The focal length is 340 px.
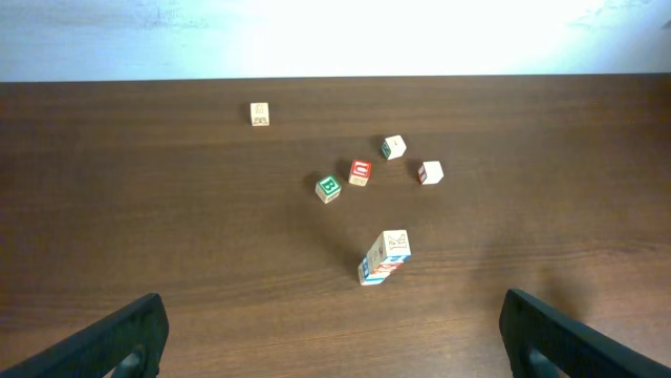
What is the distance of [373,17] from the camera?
0.59 meters

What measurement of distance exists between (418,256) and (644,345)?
1.251 ft

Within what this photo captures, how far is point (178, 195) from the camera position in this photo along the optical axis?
542 mm

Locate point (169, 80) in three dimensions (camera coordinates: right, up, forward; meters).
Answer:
(-0.316, 0.207, 0.639)

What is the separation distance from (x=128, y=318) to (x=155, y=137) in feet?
1.91

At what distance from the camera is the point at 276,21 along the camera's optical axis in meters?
0.56

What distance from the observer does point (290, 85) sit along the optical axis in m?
0.67

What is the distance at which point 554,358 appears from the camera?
0.242 ft

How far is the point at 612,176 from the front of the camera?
0.68m

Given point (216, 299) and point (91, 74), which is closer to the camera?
point (216, 299)

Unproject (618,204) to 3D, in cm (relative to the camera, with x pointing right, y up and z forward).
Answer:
(54.7, -2.8, 65.4)

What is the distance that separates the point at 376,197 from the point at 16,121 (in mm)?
617

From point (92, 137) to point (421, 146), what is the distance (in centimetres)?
57.9

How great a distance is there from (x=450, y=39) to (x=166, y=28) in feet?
1.67

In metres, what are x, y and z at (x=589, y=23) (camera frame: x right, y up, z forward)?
(0.503, 0.330, 0.669)

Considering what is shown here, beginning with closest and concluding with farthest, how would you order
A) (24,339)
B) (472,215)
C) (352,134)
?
1. (24,339)
2. (472,215)
3. (352,134)

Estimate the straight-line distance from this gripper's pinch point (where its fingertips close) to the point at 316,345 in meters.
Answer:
0.42

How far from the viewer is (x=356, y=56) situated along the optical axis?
659 millimetres

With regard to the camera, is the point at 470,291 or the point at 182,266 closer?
the point at 182,266

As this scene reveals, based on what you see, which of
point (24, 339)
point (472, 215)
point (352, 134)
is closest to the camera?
point (24, 339)

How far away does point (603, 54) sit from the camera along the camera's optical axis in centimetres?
76.0

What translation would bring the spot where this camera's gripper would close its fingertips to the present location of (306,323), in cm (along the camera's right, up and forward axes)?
(-4.2, -15.7, 38.8)

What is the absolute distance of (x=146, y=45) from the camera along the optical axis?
0.57 metres

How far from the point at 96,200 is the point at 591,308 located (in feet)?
2.65

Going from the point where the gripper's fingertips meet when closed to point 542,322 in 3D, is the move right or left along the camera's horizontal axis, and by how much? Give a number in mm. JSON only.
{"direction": "right", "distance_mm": 48}

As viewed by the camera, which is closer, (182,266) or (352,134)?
(182,266)

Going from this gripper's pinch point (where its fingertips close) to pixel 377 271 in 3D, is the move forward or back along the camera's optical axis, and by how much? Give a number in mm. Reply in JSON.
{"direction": "forward", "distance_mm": 350}
